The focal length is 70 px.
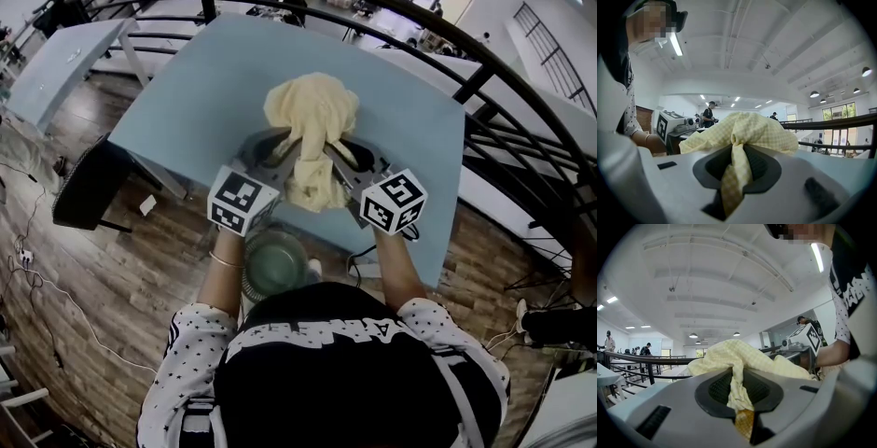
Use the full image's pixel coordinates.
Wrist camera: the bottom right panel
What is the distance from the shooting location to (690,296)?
2.559 m

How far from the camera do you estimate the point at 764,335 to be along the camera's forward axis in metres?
5.592

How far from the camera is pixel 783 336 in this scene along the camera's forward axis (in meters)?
4.739

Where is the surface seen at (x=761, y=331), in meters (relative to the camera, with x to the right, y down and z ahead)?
(1.889, -0.327, 4.738)

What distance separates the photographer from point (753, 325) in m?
5.266

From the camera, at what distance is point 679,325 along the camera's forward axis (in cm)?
438.5

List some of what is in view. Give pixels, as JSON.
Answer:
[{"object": "cloth", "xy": [741, 355]}]

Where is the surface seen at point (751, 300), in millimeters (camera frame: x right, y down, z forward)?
(882, -2127, 3591)

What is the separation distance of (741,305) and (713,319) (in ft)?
7.518

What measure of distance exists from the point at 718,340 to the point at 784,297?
666.0 centimetres

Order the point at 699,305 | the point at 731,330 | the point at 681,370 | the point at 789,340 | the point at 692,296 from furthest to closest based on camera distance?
the point at 731,330, the point at 681,370, the point at 699,305, the point at 692,296, the point at 789,340

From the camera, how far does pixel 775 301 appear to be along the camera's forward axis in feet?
11.129

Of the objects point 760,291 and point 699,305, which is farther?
point 699,305

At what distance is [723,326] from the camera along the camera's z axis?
19.774 feet

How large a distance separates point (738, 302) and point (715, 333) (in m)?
4.111

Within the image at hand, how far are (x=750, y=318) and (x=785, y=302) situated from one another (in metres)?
2.944

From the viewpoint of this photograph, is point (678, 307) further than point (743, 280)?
Yes

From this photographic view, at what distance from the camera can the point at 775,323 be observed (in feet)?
11.916
